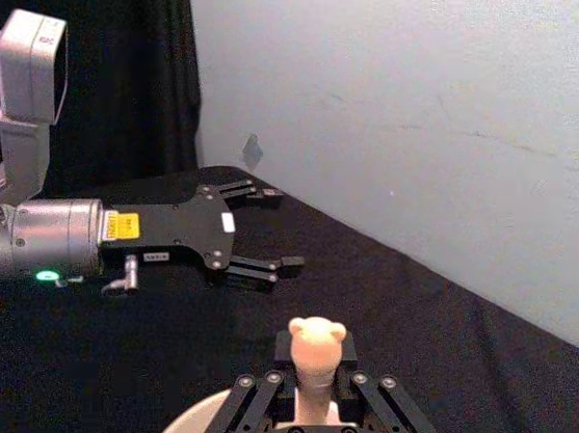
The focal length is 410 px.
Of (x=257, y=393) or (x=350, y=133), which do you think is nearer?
(x=257, y=393)

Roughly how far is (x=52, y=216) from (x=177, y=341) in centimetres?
17.1

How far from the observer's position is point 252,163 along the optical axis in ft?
2.641

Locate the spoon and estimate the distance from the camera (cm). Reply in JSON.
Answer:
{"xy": [317, 341], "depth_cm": 13.6}

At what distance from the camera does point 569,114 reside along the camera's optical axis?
1.184ft

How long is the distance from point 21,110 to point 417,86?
0.406 meters

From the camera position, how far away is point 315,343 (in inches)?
5.34

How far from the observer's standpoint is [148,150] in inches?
36.59

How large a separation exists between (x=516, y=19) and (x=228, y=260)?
34.4cm

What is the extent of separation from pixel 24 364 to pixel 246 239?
11.71 inches

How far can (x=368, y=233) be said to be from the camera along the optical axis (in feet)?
1.963

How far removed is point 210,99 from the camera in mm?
869

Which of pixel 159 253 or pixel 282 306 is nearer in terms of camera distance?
pixel 159 253

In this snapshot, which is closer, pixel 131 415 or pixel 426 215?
pixel 131 415

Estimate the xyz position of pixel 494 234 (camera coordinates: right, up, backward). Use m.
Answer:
(0.225, -0.019, -0.445)

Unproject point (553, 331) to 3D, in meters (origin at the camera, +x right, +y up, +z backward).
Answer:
(0.275, -0.120, -0.420)

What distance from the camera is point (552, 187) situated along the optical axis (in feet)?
1.269

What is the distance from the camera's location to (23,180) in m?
0.239
